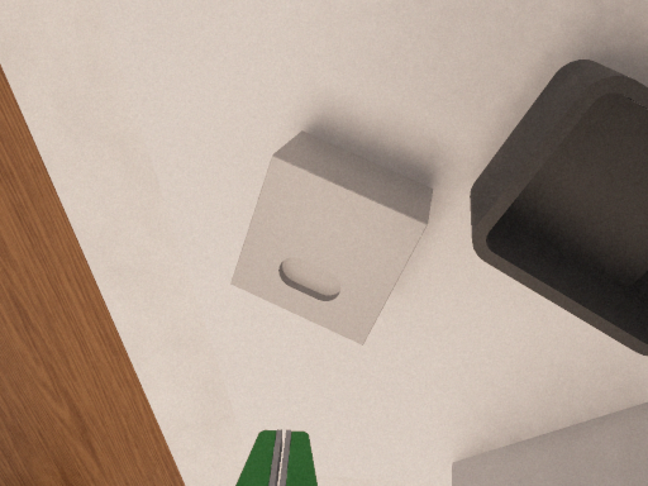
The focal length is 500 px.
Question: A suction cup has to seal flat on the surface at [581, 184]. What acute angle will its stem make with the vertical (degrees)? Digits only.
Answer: 0

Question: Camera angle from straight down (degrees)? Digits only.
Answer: 29

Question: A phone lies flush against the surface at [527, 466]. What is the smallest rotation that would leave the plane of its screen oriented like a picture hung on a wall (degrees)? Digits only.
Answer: 0

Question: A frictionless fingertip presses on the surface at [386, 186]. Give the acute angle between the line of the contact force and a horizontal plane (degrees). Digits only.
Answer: 0

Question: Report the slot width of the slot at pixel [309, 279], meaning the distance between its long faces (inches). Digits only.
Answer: 0.7

